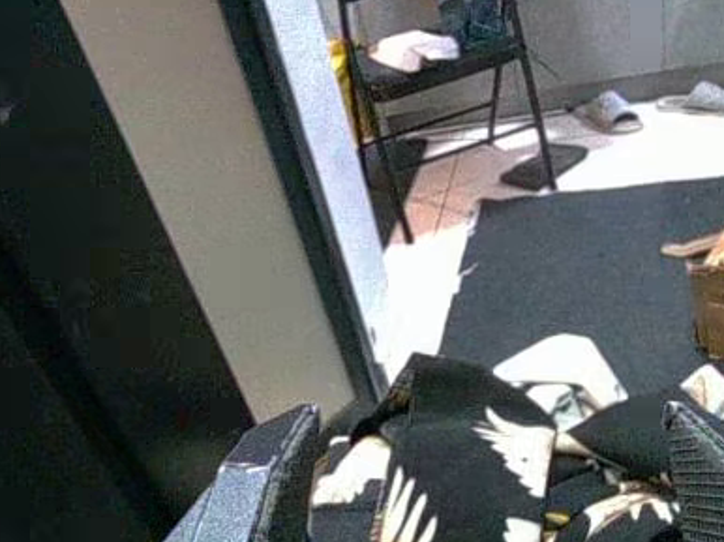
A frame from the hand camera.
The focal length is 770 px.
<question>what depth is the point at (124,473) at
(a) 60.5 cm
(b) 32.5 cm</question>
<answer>b</answer>
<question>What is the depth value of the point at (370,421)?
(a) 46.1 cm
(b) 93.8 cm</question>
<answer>a</answer>
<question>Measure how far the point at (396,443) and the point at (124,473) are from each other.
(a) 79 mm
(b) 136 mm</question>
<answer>b</answer>
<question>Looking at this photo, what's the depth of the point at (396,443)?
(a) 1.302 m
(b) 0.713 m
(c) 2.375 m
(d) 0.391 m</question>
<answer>d</answer>
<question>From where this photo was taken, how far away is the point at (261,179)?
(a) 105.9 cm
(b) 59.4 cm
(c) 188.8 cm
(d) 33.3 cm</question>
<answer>a</answer>
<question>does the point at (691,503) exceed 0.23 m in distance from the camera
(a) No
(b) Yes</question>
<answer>a</answer>
